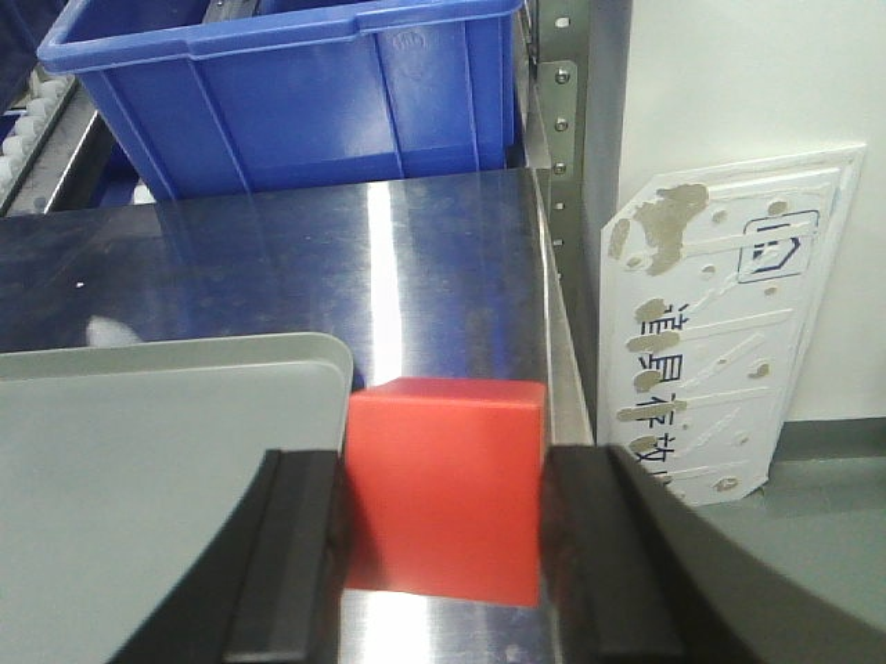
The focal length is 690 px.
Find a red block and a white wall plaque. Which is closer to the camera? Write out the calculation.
Red block: pixel (443, 484), depth ≈ 11.0 cm
White wall plaque: pixel (720, 318), depth ≈ 96.5 cm
Compare the depths: 11.0 < 96.5
Closer: red block
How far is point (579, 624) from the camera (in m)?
0.08
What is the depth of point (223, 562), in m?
0.08
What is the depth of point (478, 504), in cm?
10.9
